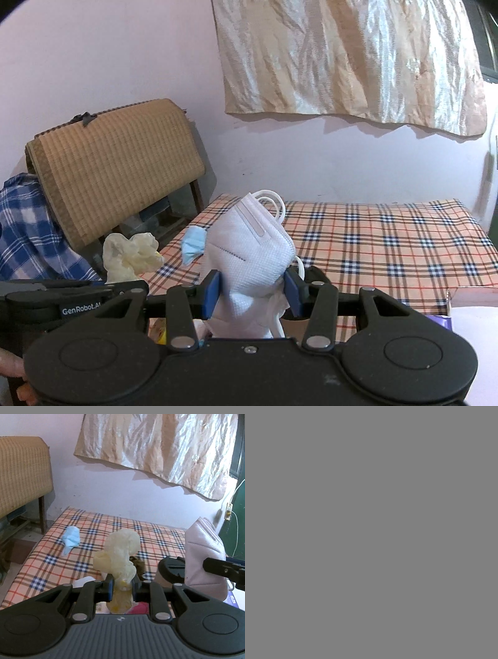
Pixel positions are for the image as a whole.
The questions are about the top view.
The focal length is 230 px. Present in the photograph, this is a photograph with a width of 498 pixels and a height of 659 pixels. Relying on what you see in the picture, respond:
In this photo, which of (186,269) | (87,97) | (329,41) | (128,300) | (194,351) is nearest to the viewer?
(194,351)

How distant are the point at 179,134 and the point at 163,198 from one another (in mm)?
311

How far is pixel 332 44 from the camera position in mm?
726

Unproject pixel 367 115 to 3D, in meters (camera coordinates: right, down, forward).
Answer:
(0.492, -0.441, 0.820)

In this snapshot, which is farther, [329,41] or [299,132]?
[299,132]

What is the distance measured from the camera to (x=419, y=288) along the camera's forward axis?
334mm

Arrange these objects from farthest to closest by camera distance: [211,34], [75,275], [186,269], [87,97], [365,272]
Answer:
[87,97], [211,34], [75,275], [186,269], [365,272]

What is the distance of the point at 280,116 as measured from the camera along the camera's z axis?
101.0 centimetres

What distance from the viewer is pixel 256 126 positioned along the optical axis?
1086mm

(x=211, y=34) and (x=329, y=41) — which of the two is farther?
(x=211, y=34)

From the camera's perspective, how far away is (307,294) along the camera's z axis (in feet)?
0.320

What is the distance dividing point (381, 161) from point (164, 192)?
0.988 metres

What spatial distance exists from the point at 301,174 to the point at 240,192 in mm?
370

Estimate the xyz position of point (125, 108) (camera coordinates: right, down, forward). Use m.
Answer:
(-0.575, -0.505, 0.848)

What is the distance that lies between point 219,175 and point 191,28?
0.889 m

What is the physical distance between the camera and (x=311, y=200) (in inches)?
45.57

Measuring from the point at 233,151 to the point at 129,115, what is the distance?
0.577m

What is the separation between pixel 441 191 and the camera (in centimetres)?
82.2

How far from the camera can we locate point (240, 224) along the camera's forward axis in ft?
0.502

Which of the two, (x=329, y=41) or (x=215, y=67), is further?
(x=215, y=67)

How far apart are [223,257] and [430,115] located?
3.484ft

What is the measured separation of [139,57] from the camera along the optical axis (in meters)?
1.073

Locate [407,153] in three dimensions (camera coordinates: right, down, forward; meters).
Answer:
(0.700, -0.296, 0.835)
